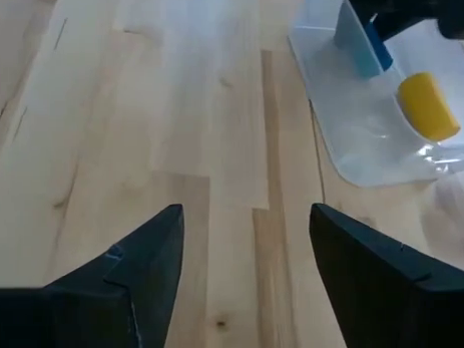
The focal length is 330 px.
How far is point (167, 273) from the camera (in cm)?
8.2
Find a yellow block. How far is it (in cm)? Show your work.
Position in the image: (422, 101)
Edges: (409, 76), (442, 139)
Span in the image = sqrt((442 - 409)**2 + (139 - 76)**2) = 71 px
Real span ~ 6.4 cm
Depth = focal length * real span / span in the image = 330 * 6.4 / 71 = 29.7 cm
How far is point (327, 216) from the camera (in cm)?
9.5
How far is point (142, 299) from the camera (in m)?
0.06
